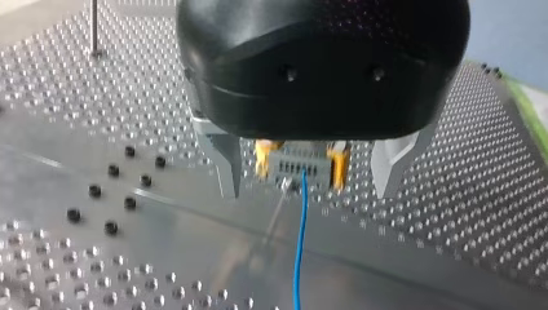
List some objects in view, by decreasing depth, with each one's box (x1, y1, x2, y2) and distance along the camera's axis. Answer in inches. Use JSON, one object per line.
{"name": "thin metal post", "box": [89, 0, 100, 57], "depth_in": 19.3}
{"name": "small black cap", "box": [155, 156, 167, 168], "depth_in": 14.6}
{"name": "small black cap", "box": [124, 146, 136, 158], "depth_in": 14.6}
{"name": "small black cap", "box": [141, 174, 153, 187], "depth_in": 13.9}
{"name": "small black cap", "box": [109, 164, 120, 177], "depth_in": 13.7}
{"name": "small black cap", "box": [124, 196, 137, 211], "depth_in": 12.8}
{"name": "small black cap", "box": [89, 185, 101, 198], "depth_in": 12.8}
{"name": "small black cap", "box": [66, 208, 81, 223], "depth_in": 11.9}
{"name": "small black cap", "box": [105, 221, 119, 236], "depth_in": 11.9}

